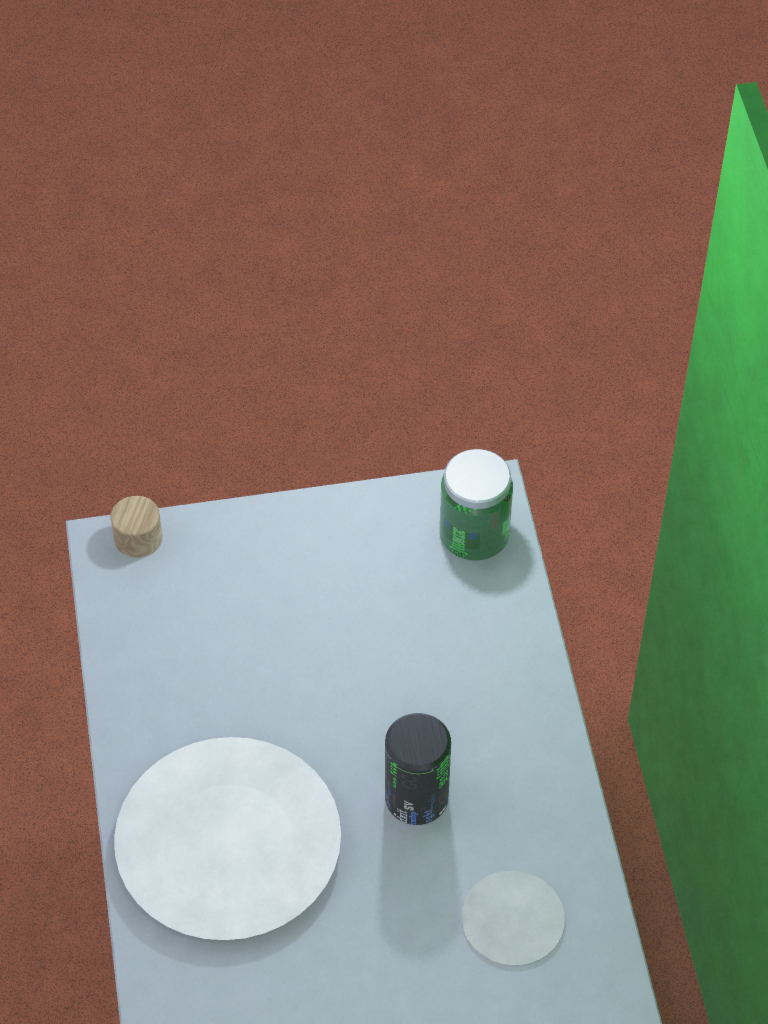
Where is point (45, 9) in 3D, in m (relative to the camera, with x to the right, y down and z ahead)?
(-0.599, -0.889, 4.032)

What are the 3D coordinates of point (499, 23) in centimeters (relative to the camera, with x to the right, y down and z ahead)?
(20.3, -86.0, 401.2)

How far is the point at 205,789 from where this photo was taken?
2368 millimetres

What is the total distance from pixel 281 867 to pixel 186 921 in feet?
0.372

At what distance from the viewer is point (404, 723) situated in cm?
227.8

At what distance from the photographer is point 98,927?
3.001 m

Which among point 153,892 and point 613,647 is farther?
point 613,647

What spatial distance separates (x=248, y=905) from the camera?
90.04 inches

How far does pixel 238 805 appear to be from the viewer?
92.80 inches

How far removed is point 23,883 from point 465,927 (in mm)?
950

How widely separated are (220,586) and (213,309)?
3.871ft

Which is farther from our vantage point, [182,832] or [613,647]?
[613,647]

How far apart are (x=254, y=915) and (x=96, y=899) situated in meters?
0.798

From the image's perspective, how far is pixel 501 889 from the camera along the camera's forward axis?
2.301m

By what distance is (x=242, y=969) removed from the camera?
7.399 feet

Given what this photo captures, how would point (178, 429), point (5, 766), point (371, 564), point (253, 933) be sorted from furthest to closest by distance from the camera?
point (178, 429) > point (5, 766) > point (371, 564) > point (253, 933)

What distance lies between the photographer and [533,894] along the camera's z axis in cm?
229.8
